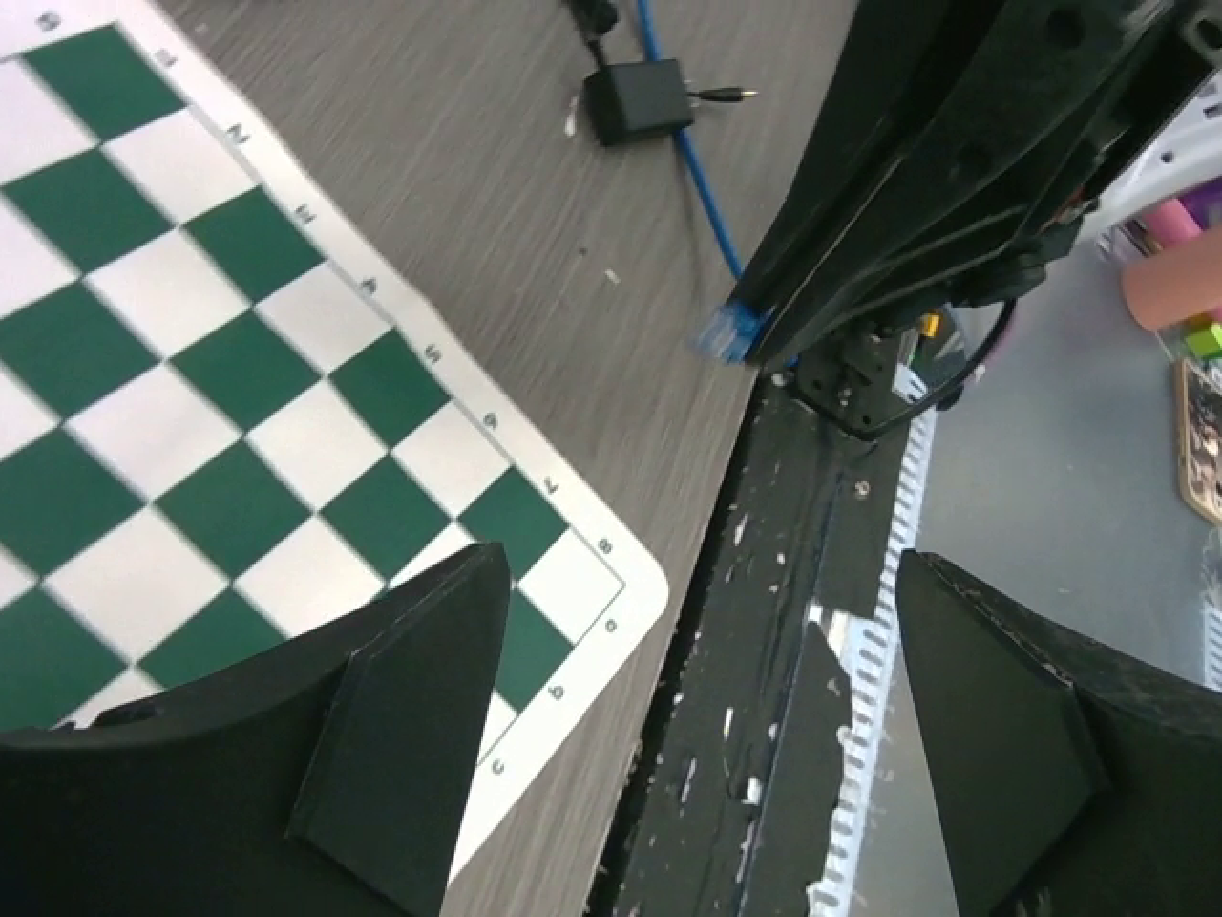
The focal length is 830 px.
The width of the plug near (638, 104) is 3.9cm.
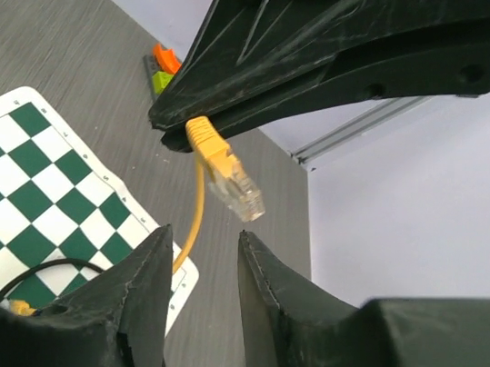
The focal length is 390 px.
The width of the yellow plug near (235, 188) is 1.1cm.
